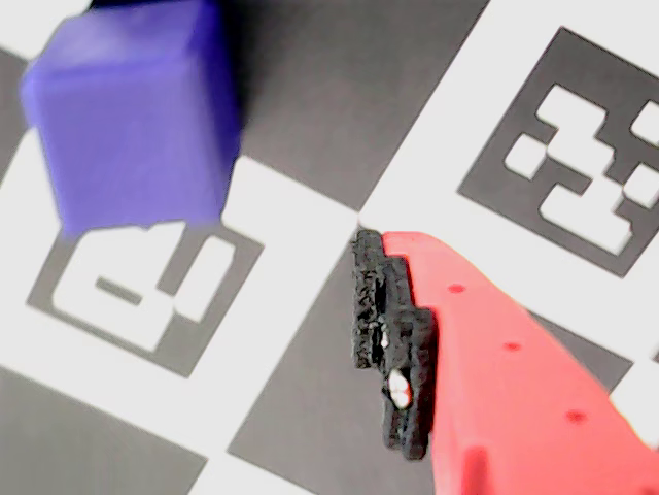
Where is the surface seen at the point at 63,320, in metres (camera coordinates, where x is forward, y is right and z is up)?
(0.150, -0.066, -0.017)

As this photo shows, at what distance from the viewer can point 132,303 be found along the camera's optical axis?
0.486ft

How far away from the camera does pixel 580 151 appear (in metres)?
0.133

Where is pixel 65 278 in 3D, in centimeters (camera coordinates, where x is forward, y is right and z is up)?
(14.6, -6.3, -0.8)

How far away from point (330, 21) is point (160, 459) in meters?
0.112

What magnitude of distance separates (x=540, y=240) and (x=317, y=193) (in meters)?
0.048

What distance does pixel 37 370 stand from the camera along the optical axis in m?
0.155

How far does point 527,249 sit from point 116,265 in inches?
3.47

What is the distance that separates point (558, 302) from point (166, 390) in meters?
0.092

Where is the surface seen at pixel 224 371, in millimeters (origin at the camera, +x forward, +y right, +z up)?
(155, -29, -29)

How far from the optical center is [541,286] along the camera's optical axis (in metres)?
0.145

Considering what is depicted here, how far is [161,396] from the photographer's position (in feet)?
0.518

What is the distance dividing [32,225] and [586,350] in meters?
0.126

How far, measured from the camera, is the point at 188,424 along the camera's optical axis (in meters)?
0.161

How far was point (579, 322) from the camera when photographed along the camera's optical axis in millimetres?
148

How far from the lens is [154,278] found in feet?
0.478

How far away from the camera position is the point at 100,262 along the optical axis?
144 mm
